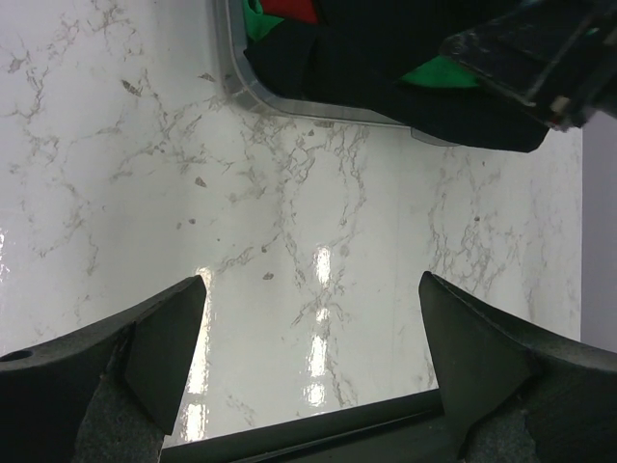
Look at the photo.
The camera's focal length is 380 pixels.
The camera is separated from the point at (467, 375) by 102 millimetres.
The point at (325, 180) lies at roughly 392 millimetres from the camera.
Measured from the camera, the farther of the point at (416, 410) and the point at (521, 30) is the point at (416, 410).
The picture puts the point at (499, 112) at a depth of 425 millimetres.
